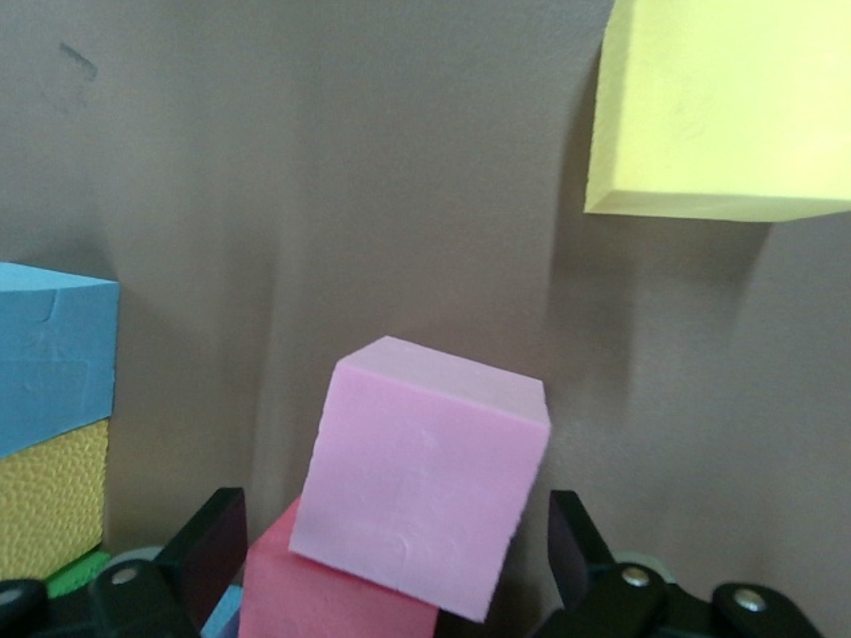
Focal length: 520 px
In a left-right mirrored copy of this photo, which side shows the yellow block near x=51, y=481, right or left?
Answer:
right
From the camera's angle, does the pink block near x=432, y=437 head right if it's pushed away from the yellow block near x=51, y=481?
Answer:
yes
